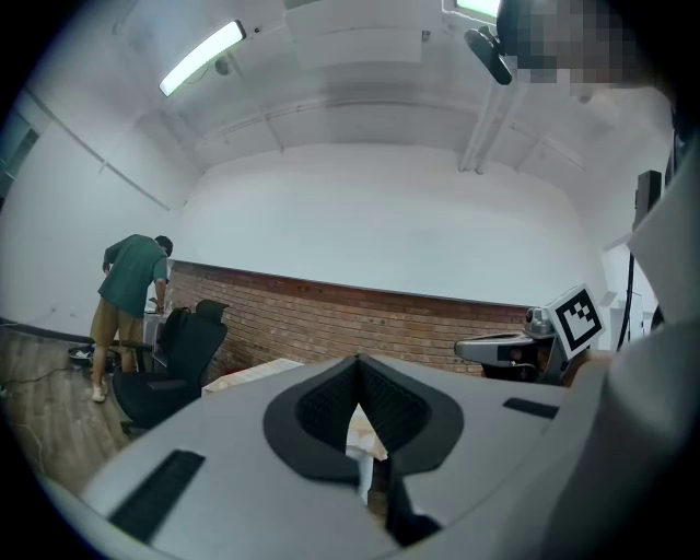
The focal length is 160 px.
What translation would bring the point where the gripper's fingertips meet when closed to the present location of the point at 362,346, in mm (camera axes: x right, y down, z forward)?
(71, 477, 1103)

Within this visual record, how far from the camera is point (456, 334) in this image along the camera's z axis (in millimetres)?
1140

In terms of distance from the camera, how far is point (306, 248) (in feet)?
4.431

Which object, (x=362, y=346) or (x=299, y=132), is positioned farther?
(x=299, y=132)

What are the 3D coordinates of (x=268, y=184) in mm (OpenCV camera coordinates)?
(-990, -1103, 1684)

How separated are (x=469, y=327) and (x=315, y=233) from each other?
1.505 meters

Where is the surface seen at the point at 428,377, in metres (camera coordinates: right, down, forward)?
(0.039, 0.052, 0.074)

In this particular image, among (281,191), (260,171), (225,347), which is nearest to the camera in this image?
(225,347)

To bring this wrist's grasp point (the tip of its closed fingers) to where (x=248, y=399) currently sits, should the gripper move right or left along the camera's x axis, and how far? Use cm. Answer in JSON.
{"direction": "left", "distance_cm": 5.3}

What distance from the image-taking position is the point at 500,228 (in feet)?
3.817

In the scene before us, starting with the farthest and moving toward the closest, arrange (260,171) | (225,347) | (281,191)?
(260,171)
(281,191)
(225,347)

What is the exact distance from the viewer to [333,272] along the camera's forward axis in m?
1.259

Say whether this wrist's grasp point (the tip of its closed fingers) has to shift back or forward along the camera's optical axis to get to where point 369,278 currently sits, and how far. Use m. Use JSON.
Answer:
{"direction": "forward", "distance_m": 1.099}

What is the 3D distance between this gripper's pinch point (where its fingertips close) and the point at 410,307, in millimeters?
1239

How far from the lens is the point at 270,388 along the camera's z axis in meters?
0.066

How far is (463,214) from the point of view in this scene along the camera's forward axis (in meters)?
1.249

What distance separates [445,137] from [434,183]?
0.685 m

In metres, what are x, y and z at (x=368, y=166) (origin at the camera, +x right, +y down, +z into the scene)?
(0.165, -1.159, 1.539)

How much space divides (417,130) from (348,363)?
222.1cm

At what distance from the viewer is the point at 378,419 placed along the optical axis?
0.265 feet

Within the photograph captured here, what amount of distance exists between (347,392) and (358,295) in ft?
4.075

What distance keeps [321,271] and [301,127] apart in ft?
6.077

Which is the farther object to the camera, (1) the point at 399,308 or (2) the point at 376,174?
(2) the point at 376,174

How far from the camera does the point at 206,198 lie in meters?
1.882

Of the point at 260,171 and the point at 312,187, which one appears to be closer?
the point at 312,187

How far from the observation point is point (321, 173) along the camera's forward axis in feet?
5.252

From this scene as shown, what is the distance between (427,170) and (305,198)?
4.180 feet
